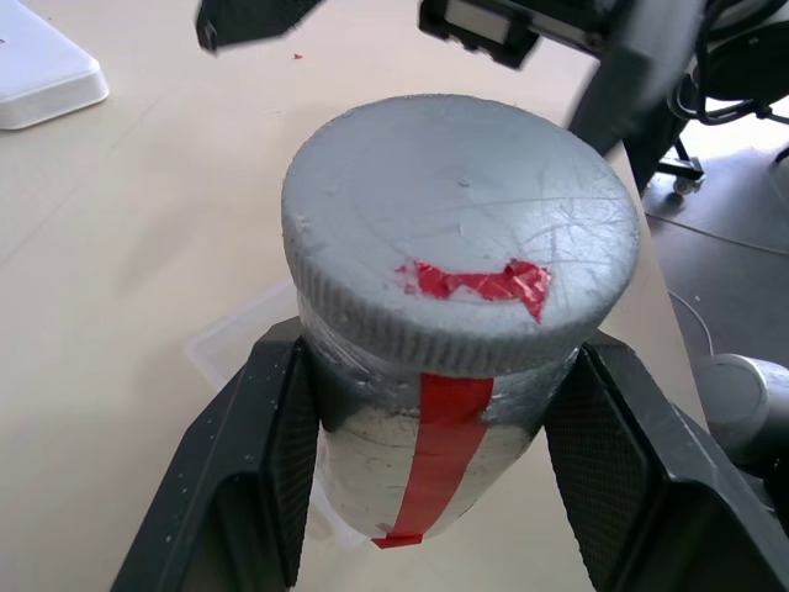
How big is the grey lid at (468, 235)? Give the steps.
True size ~ 4.7 cm
Opposite edges: (284, 235), (639, 235)
Size in pixels = 639 - 284 = 355 px
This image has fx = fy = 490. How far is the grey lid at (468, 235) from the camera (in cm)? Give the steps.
Depth = focal length * true size / size in pixels = 490 * 4.7 / 355 = 6.5 cm
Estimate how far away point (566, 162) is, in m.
0.072
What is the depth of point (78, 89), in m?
0.343
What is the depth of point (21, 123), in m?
0.324
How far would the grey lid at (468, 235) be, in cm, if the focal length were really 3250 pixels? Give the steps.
Depth = focal length * true size / size in pixels = 3250 * 4.7 / 355 = 43.0 cm
